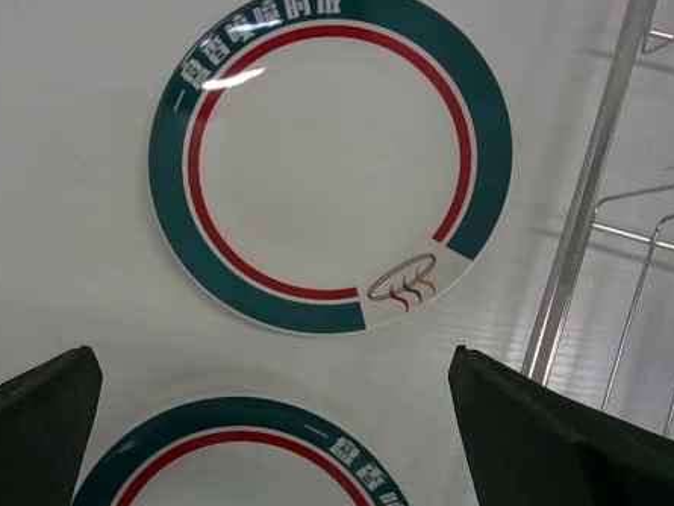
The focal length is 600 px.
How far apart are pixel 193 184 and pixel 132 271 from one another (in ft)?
0.204

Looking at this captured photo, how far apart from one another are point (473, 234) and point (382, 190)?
0.055 metres

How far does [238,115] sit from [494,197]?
0.152 metres

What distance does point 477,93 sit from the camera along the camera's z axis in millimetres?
341

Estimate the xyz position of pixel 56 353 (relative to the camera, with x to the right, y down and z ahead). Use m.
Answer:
(-0.163, 0.058, 0.332)

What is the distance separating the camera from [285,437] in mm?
307

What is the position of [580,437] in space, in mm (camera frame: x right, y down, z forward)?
(36, 27, 88)

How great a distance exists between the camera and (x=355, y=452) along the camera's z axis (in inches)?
11.64

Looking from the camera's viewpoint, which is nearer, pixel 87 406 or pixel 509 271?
pixel 87 406

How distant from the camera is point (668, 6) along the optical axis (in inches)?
13.85

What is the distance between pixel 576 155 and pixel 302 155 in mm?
152

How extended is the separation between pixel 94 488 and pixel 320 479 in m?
0.123

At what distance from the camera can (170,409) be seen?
0.313 m

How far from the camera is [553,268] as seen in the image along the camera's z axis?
1.073 ft

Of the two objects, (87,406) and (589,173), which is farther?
(589,173)

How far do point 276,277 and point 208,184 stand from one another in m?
0.068

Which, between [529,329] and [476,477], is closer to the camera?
[476,477]

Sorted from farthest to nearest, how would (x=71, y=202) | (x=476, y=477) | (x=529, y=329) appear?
(x=71, y=202) → (x=529, y=329) → (x=476, y=477)

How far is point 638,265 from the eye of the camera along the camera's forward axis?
1.067 ft

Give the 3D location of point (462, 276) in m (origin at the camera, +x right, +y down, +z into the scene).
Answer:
(0.067, 0.013, 0.325)

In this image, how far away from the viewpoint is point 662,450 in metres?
0.084

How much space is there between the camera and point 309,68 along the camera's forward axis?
0.352 meters

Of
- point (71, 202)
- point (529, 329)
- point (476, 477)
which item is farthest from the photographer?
point (71, 202)
